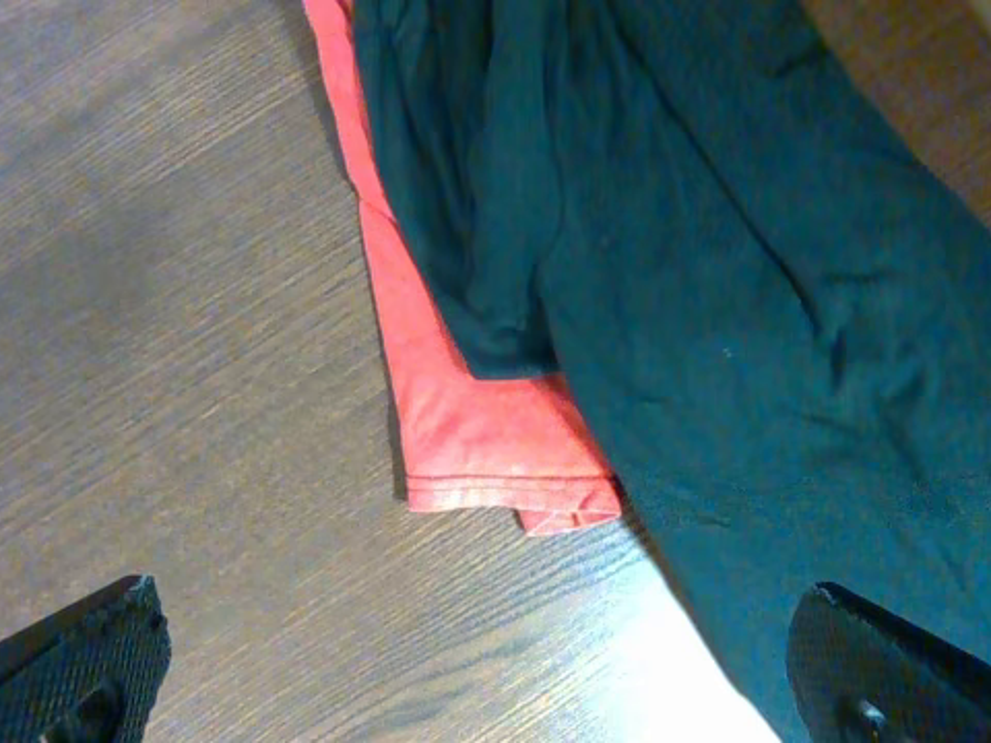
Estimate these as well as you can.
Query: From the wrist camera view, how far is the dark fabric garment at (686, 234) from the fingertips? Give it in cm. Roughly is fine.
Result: 23
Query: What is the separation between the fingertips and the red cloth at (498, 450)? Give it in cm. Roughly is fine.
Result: 20
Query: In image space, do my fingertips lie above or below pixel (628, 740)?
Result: above
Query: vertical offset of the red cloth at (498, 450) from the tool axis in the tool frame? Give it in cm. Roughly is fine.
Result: down by 9
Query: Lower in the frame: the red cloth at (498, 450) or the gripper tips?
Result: the gripper tips
